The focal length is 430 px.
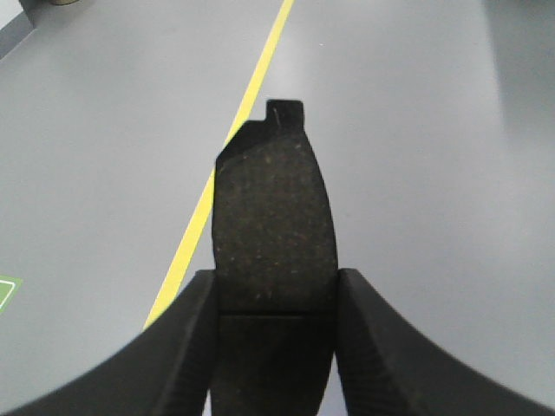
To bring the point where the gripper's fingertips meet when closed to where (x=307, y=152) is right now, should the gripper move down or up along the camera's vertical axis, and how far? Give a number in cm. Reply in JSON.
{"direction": "up", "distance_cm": 4.2}

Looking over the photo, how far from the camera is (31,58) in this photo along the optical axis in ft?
8.66

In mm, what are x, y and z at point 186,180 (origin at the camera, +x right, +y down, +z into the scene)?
(-353, -52, 1675)

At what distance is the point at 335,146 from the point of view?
1597mm

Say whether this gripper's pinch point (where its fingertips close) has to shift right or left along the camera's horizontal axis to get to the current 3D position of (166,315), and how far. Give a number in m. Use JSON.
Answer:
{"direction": "left", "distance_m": 0.023}

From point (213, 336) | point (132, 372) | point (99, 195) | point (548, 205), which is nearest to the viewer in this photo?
point (132, 372)

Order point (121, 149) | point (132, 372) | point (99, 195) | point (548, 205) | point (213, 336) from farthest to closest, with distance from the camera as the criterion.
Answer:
point (121, 149), point (99, 195), point (548, 205), point (213, 336), point (132, 372)

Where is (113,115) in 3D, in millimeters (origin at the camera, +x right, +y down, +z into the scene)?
(-787, -377, 2067)

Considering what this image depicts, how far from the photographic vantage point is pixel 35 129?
6.886 ft

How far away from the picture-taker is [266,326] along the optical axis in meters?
0.11

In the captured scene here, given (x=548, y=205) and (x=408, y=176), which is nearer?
(x=548, y=205)

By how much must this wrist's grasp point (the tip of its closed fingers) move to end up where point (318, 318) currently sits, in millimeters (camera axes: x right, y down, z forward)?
(11, 2, -10)

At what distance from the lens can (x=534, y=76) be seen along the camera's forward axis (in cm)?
164.7

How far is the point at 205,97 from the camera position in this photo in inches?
80.32

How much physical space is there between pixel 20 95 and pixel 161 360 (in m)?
2.71

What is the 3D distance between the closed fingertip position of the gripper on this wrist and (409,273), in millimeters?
1153

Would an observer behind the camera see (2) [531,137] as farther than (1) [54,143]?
No

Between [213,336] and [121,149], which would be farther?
[121,149]

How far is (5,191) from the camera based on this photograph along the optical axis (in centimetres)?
167.2

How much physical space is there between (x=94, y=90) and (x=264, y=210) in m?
2.39

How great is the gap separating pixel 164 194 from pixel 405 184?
882 mm

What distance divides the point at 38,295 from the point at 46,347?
0.20 meters

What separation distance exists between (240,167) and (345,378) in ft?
0.19

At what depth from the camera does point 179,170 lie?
1732mm

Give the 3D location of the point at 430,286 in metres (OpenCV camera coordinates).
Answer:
(0.414, 0.250, 1.164)

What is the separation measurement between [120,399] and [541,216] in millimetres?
1439

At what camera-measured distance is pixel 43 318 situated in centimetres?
135.1
